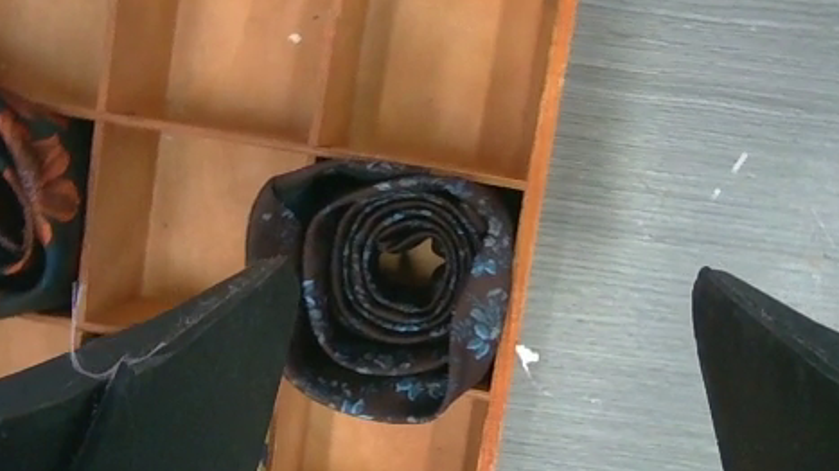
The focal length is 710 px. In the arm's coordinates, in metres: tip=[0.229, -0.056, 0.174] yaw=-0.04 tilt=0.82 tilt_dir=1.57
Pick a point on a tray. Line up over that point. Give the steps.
Tray: at (238, 40)
Where the gripper would land: (505, 226)
Offset right in the picture ~ -0.119 m
Offset up in the picture ~ 0.073 m
Picture right, in the arm's axes = (cos(yaw), sin(yaw)) = (cos(-0.04), sin(-0.04)) = (0.999, -0.040)
Picture up, in the arm's axes = (-sin(yaw), cos(yaw)) = (0.040, 0.999)
Move = offset right * picture right + offset up * picture up = -0.119 * (0.999, -0.040) + 0.073 * (0.040, 0.999) = (-0.116, 0.078) m
Target = tip + move = (0.229, -0.056) + (-0.116, 0.078) = (0.113, 0.022) m
Distance to move = sqrt((-0.116)**2 + 0.078**2) = 0.140 m
Lined up before the move (within 0.02 m)? 0.140 >= 0.02, so no
